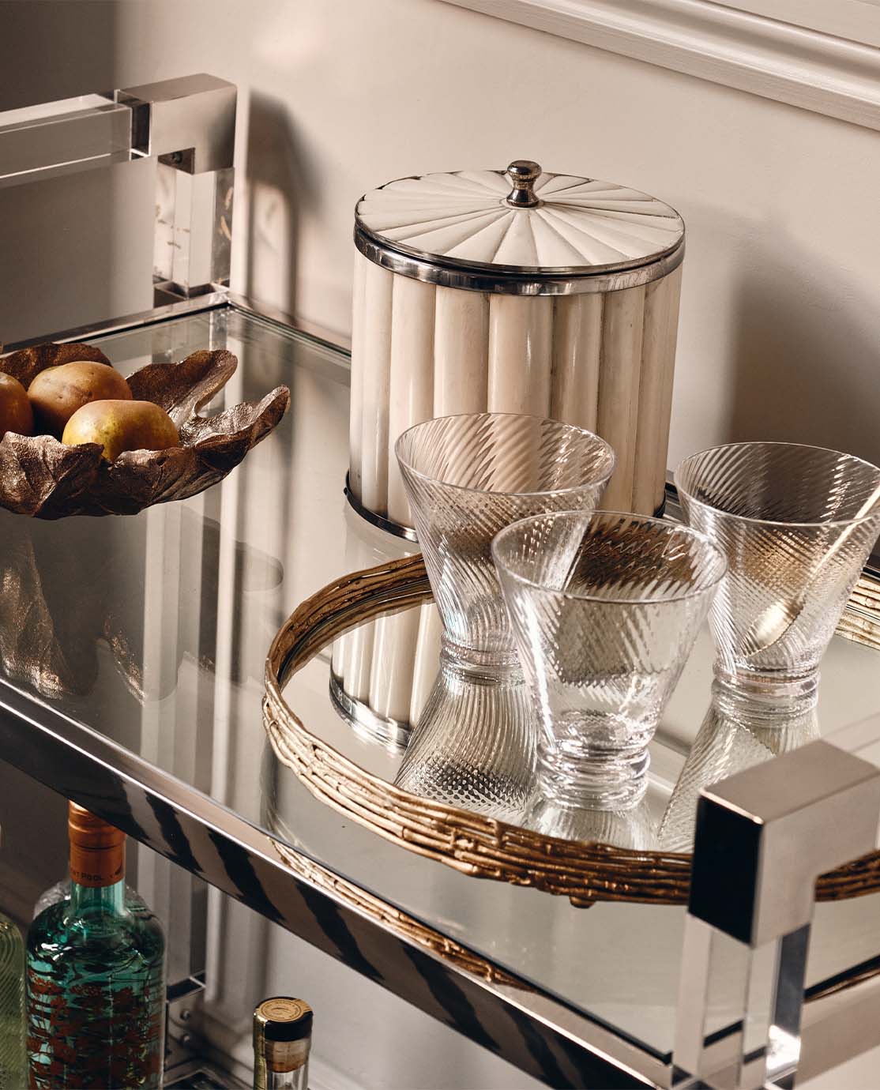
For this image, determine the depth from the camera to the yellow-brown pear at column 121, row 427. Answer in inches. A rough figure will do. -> 50
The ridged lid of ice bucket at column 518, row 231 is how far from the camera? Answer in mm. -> 1231
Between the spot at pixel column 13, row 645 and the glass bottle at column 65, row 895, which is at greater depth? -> glass bottle at column 65, row 895
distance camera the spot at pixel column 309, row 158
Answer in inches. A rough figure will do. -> 61
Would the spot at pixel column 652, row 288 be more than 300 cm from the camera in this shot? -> No.
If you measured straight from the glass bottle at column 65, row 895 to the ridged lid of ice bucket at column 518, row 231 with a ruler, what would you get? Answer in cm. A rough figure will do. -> 53
